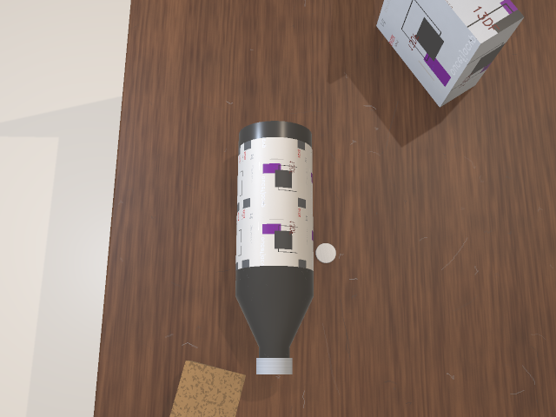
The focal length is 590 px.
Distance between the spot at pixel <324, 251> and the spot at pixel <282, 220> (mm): 77 mm
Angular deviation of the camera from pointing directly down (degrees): 15°
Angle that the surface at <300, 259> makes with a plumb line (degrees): 51°
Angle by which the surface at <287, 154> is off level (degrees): 19°
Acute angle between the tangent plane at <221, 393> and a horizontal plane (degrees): 36°
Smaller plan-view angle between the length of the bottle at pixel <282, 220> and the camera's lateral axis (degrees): 90°
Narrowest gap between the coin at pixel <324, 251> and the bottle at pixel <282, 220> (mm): 16 mm
